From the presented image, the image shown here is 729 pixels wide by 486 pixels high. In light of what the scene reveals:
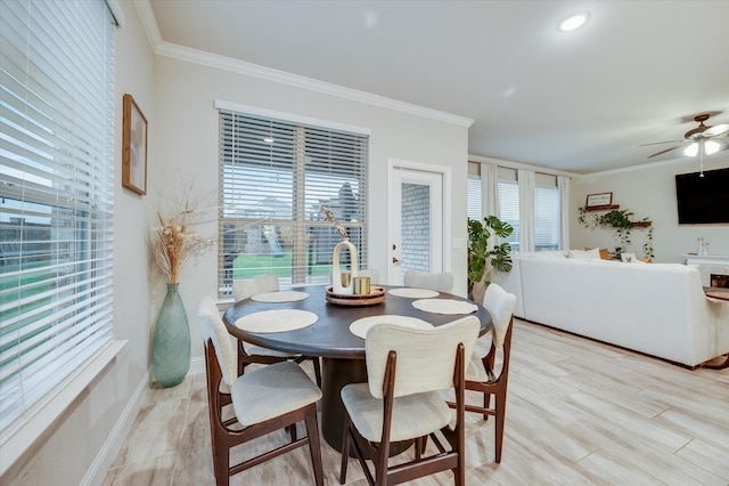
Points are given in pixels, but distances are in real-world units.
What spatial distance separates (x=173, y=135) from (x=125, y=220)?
1.00 meters

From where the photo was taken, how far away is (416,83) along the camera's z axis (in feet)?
10.1

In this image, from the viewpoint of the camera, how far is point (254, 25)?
7.27ft

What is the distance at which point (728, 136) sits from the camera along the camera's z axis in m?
4.02

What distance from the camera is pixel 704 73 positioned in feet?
9.28

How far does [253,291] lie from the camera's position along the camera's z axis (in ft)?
7.26

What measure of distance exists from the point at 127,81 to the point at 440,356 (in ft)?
7.51

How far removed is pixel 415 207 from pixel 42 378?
11.1 ft

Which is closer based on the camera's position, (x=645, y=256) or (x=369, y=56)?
(x=369, y=56)

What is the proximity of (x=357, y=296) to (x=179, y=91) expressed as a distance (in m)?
2.29

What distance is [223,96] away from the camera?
2.66 metres

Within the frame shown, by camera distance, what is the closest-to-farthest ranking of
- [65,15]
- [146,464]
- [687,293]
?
[65,15] → [146,464] → [687,293]

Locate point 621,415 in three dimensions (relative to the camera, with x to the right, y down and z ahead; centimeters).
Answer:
(166, 111, 196)

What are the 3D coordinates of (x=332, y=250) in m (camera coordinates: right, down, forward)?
(-0.34, 0.08, 3.16)

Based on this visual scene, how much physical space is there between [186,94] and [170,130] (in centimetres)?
34

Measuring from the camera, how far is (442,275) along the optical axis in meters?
2.52

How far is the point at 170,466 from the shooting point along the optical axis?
4.96 ft

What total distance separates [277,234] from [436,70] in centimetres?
214

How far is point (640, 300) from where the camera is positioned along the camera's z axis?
2.90 metres

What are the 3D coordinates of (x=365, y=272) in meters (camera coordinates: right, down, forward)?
(0.00, 0.25, 2.58)

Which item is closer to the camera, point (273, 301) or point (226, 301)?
point (273, 301)

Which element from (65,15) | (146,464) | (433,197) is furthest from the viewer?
(433,197)

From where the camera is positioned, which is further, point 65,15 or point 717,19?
point 717,19
